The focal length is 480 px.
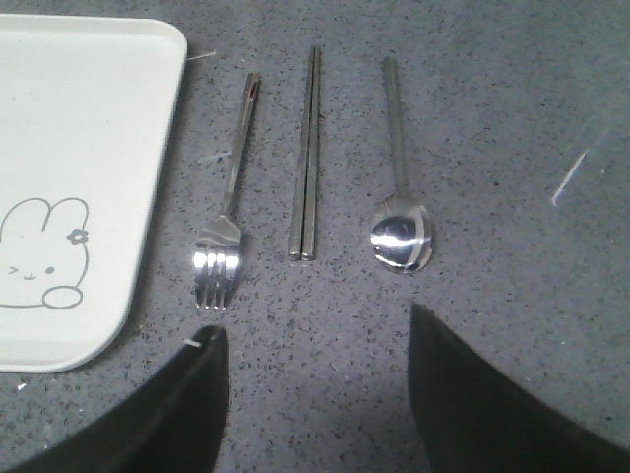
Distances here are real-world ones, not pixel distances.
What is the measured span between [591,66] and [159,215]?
13.28 inches

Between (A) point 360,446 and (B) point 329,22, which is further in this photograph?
(B) point 329,22

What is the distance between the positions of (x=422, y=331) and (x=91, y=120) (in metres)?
0.30

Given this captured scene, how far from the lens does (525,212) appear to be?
0.30 meters

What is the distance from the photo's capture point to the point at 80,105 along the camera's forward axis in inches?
13.21

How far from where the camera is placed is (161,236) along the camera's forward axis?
28.4 cm

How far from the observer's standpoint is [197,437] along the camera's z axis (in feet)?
0.29

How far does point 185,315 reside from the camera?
25.8cm

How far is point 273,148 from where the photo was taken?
32.3 cm

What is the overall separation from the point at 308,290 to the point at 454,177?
0.404ft

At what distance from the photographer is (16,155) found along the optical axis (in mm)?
311

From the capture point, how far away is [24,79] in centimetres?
34.8

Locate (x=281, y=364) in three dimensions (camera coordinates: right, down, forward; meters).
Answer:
(-0.016, 0.070, 0.246)

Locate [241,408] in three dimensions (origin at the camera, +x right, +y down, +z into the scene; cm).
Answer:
(-3.4, 8.8, 23.4)

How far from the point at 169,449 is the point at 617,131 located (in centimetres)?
36.7

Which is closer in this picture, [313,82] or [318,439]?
[318,439]

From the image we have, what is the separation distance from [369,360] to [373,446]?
0.132 ft

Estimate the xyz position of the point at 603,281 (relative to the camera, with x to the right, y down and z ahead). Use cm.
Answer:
(16.5, 3.2, 27.6)

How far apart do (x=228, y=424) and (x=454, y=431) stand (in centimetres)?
16.6

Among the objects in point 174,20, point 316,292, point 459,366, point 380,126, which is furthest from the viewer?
point 174,20

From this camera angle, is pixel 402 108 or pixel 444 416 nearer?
pixel 444 416

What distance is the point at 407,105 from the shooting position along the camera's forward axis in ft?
1.14

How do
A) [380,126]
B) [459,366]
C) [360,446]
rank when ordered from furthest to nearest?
[380,126], [360,446], [459,366]
